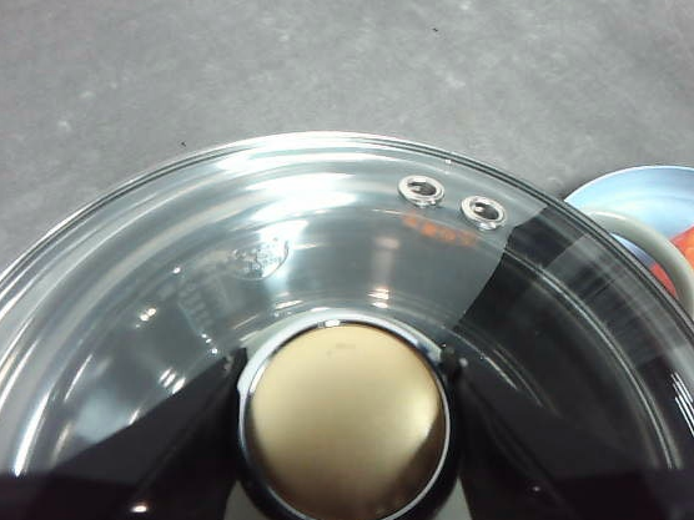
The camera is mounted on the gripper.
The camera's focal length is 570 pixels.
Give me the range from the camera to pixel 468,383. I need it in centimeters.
Approximately 10.9 cm.

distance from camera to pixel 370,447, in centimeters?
Approximately 10.1 cm.

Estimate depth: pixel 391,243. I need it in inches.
Approximately 7.1 in.

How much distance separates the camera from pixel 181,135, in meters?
Approximately 0.414 m.

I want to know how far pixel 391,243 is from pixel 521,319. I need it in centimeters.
Approximately 4.6 cm.

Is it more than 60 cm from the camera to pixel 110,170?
No.

